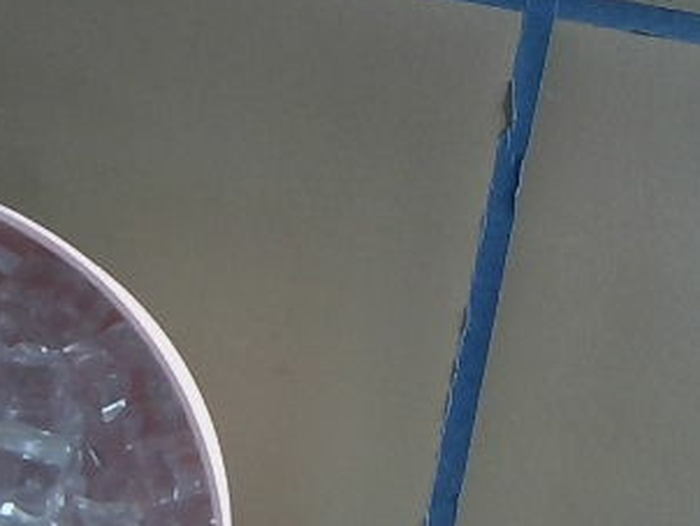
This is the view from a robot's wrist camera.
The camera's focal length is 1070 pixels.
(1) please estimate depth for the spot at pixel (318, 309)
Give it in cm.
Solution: 36.6 cm.
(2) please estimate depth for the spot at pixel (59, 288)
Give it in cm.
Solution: 32.3 cm.
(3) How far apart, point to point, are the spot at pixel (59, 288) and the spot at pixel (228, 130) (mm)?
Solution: 82 mm.
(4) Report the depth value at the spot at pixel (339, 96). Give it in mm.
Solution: 364 mm.
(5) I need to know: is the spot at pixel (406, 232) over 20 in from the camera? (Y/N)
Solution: N.
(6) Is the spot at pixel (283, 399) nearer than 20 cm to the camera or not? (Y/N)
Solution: N.
